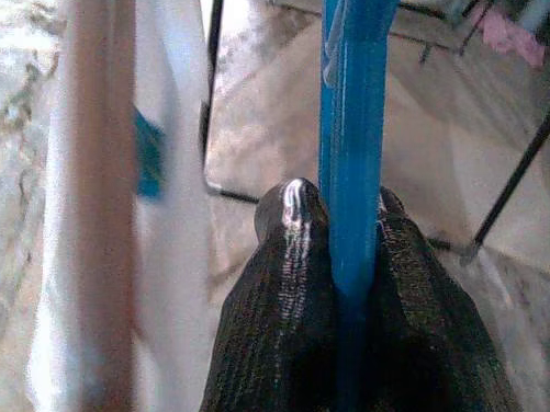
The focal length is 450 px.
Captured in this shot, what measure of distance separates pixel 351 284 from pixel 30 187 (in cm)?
93.7

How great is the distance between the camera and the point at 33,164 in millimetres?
895

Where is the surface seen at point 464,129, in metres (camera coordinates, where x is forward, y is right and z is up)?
(1.049, 0.458, 0.183)

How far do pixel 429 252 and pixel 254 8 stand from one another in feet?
4.12

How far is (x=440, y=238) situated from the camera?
89.0 centimetres

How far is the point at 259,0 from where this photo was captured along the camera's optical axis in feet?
3.98

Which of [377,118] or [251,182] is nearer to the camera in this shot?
[377,118]

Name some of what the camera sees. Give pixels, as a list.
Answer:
- blue hanger [356, 96]

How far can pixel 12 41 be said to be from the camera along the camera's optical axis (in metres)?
1.04

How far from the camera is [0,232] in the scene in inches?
32.38

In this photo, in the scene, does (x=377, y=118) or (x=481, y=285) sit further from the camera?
(x=481, y=285)

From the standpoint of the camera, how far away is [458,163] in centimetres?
99.4

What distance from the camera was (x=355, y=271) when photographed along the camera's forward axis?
0.07 meters

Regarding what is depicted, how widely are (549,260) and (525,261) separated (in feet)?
0.18

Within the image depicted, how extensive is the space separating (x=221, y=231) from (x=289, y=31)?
0.61m

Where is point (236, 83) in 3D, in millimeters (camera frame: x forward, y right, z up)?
(1053, -90, 289)

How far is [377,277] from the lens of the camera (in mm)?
65
